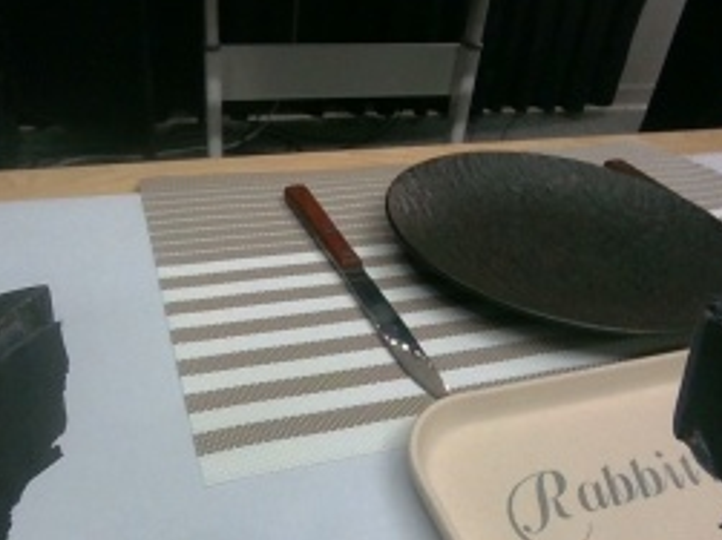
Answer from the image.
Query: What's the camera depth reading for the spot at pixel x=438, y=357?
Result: That's 11.7 inches.
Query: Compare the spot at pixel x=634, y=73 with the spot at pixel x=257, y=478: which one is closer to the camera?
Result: The spot at pixel x=257, y=478.
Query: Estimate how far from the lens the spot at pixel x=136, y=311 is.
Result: Close to 11.9 inches.
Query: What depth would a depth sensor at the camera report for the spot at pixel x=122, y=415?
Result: Roughly 9.6 inches from the viewpoint.
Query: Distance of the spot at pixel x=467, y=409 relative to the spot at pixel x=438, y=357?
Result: They're about 1.7 inches apart.
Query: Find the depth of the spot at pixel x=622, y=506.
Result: Roughly 9.2 inches from the viewpoint.
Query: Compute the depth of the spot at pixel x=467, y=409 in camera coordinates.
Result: Depth: 10.1 inches.
